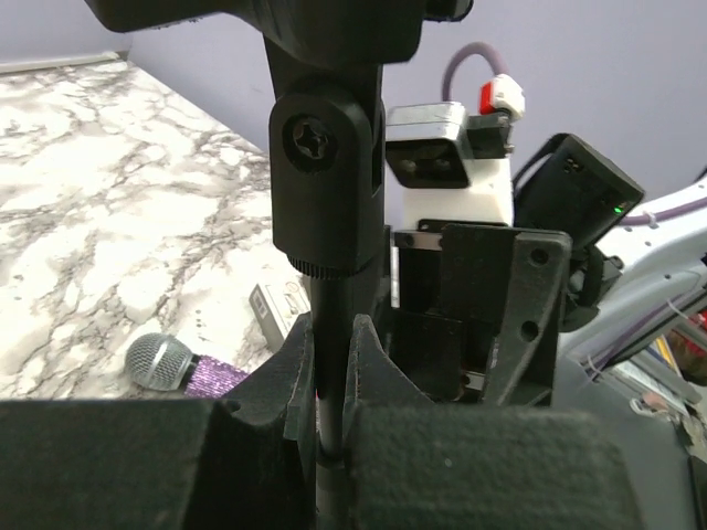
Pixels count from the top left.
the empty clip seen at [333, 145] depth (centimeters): 8.0
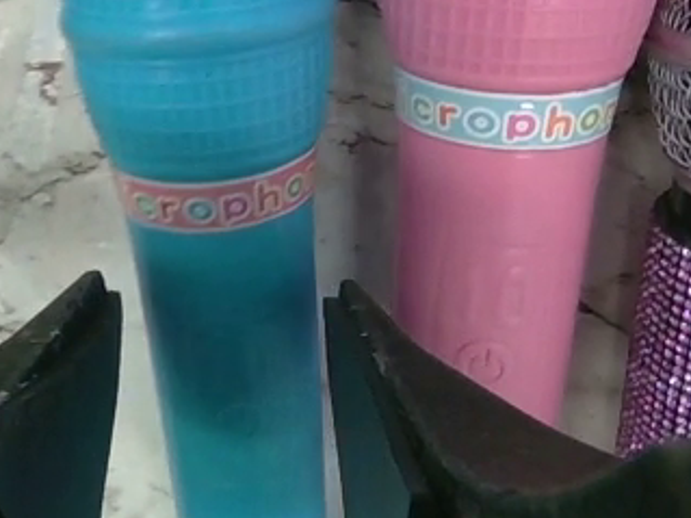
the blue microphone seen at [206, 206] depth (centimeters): 13.3
